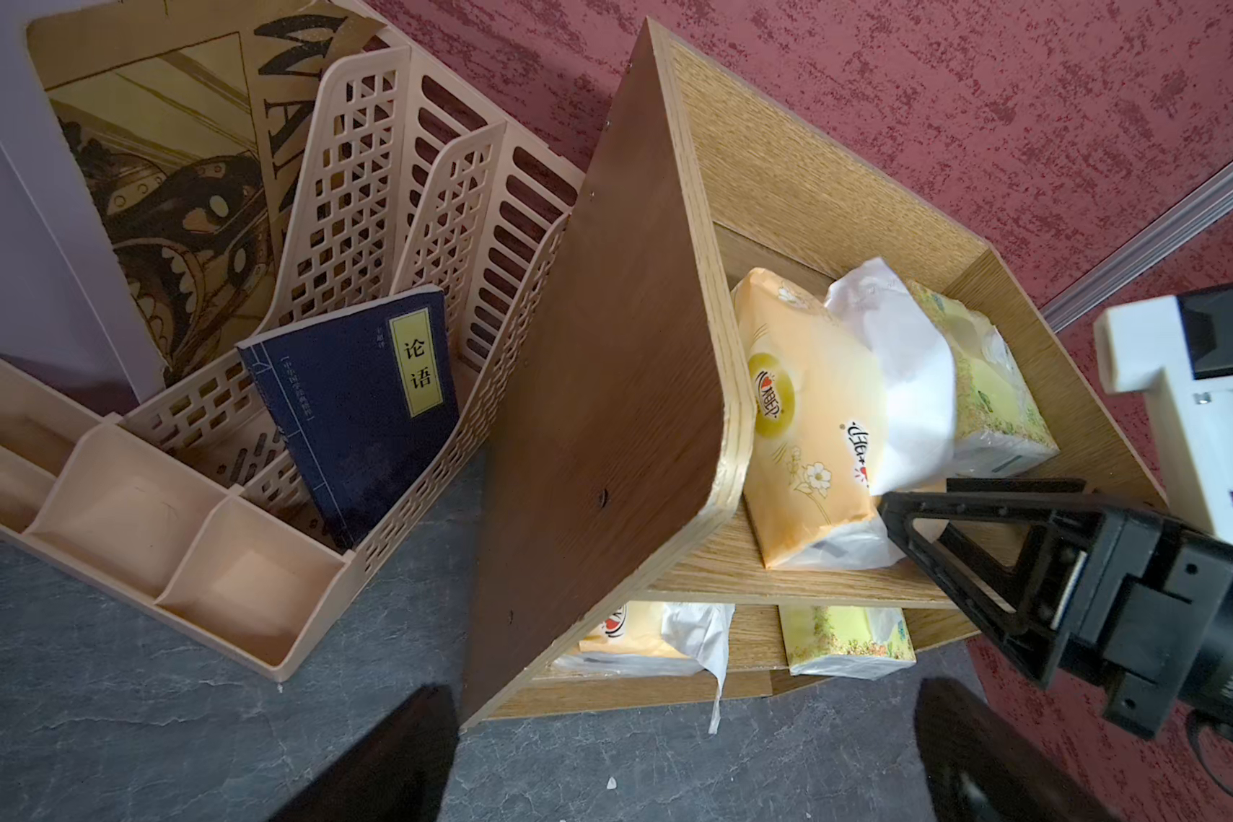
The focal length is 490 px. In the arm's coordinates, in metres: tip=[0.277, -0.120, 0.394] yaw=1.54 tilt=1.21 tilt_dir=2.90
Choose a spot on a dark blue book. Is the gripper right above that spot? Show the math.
Dark blue book: at (353, 374)
Where the gripper would land: (426, 813)
Offset right in the picture ~ -0.141 m
Offset up in the picture ~ 0.236 m
Picture right, in the arm's axes = (cos(yaw), sin(yaw)) = (cos(1.54), sin(1.54)) = (0.031, 1.000)
Picture up, in the arm's axes = (-sin(yaw), cos(yaw)) = (-1.000, 0.031)
Move = offset right * picture right + offset up * picture up = -0.141 * (0.031, 1.000) + 0.236 * (-1.000, 0.031) = (-0.240, -0.134) m
New position = tip + move = (0.277, -0.120) + (-0.240, -0.134) = (0.037, -0.254) m
Length of the move = sqrt((-0.240)**2 + (-0.134)**2) = 0.275 m
Lined up (within 0.02 m)? 0.275 >= 0.02, so no
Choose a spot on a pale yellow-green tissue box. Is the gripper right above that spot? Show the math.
Pale yellow-green tissue box: at (839, 641)
Where the gripper would land: (426, 813)
Offset right in the picture ~ 0.212 m
Offset up in the picture ~ 0.086 m
Picture right, in the arm's axes = (cos(yaw), sin(yaw)) = (cos(1.54), sin(1.54)) = (0.031, 1.000)
Picture up, in the arm's axes = (-sin(yaw), cos(yaw)) = (-1.000, 0.031)
Move = offset right * picture right + offset up * picture up = 0.212 * (0.031, 1.000) + 0.086 * (-1.000, 0.031) = (-0.079, 0.215) m
New position = tip + move = (0.277, -0.120) + (-0.079, 0.215) = (0.198, 0.095) m
Length of the move = sqrt((-0.079)**2 + 0.215**2) = 0.229 m
Lined up (within 0.02 m)? 0.229 >= 0.02, so no
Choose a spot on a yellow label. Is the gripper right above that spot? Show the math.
Yellow label: at (411, 332)
Where the gripper would land: (426, 813)
Offset right in the picture ~ -0.117 m
Offset up in the picture ~ 0.277 m
Picture right, in the arm's axes = (cos(yaw), sin(yaw)) = (cos(1.54), sin(1.54)) = (0.031, 1.000)
Picture up, in the arm's axes = (-sin(yaw), cos(yaw)) = (-1.000, 0.031)
Move = offset right * picture right + offset up * picture up = -0.117 * (0.031, 1.000) + 0.277 * (-1.000, 0.031) = (-0.281, -0.108) m
New position = tip + move = (0.277, -0.120) + (-0.281, -0.108) = (-0.004, -0.228) m
Length of the move = sqrt((-0.281)**2 + (-0.108)**2) = 0.301 m
Lined up (within 0.02 m)? 0.301 >= 0.02, so no
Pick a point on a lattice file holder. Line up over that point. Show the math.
Lattice file holder: at (161, 500)
Where the gripper would land: (426, 813)
Offset right in the picture ~ -0.231 m
Offset up in the picture ~ 0.161 m
Picture right, in the arm's axes = (cos(yaw), sin(yaw)) = (cos(1.54), sin(1.54)) = (0.031, 1.000)
Picture up, in the arm's axes = (-sin(yaw), cos(yaw)) = (-1.000, 0.031)
Move = offset right * picture right + offset up * picture up = -0.231 * (0.031, 1.000) + 0.161 * (-1.000, 0.031) = (-0.168, -0.226) m
New position = tip + move = (0.277, -0.120) + (-0.168, -0.226) = (0.109, -0.346) m
Length of the move = sqrt((-0.168)**2 + (-0.226)**2) = 0.282 m
Already lined up (within 0.02 m)? 0.282 >= 0.02, so no
